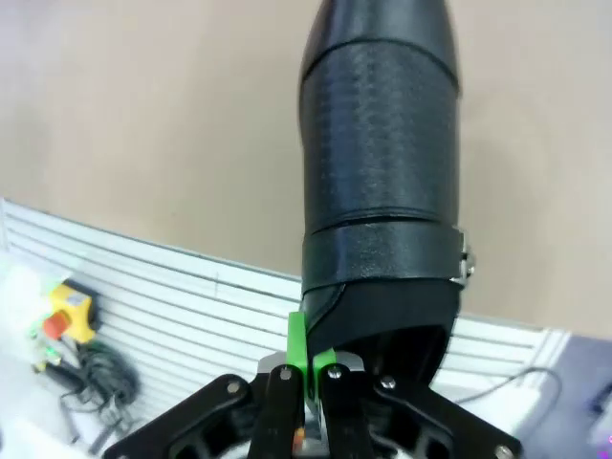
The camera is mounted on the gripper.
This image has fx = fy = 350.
**What distance is the spot at column 461, row 219 from the camera at?
(A) 42 cm
(B) 24 cm**
B

**Depth estimate for the spot at column 438, row 17, please.
(A) 12 cm
(B) 97 cm
(C) 49 cm
(D) 24 cm**
A

**What's the depth of the spot at column 229, row 142 in this frame?
(A) 25 cm
(B) 13 cm
(C) 48 cm**
A

**Depth reading at the spot at column 238, row 189?
(A) 49 cm
(B) 26 cm**
B

**Please identify which of the spot at column 397, row 56 and the spot at column 563, row 269 is nearest the camera.
(A) the spot at column 563, row 269
(B) the spot at column 397, row 56**
B

**Tell me how far into the scene the spot at column 557, row 279 sits, measured from the camera.
(A) 37 cm
(B) 25 cm**
B

**Give the 3D distance separating the spot at column 557, row 279 and the spot at column 229, row 142.
(A) 14 cm
(B) 30 cm
(C) 6 cm**
B

